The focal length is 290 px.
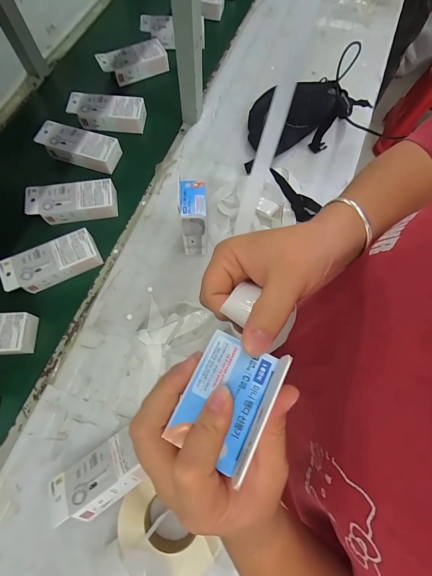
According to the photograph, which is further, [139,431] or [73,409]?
[73,409]

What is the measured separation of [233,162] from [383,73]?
536 millimetres

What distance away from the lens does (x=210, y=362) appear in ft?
0.546

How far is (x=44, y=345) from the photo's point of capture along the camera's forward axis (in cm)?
54.2

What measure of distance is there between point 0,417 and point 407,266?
0.636 meters

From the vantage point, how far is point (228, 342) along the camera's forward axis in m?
0.171

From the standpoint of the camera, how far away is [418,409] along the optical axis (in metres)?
0.159

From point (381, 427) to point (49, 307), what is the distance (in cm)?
59.0

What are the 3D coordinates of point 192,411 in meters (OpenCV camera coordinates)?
(-0.013, 0.068, 0.158)

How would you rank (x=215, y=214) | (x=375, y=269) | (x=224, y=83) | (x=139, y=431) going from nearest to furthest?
(x=139, y=431), (x=375, y=269), (x=215, y=214), (x=224, y=83)

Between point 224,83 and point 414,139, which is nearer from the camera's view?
point 414,139

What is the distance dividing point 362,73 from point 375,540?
40.82 inches

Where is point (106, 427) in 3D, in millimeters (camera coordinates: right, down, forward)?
(-187, 240, 488)

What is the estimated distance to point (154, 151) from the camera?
0.724 meters

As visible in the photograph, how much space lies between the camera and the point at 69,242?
55.7 cm

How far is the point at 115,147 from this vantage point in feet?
2.133

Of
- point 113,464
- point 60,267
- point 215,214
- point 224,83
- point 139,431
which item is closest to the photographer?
point 139,431

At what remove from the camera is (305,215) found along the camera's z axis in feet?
2.005

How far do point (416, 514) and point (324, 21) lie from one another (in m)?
1.193

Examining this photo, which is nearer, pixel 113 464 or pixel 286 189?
pixel 113 464

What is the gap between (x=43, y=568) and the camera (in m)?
0.426

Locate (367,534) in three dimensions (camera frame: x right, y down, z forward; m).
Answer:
(0.085, 0.139, 0.160)

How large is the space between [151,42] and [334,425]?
3.224 ft
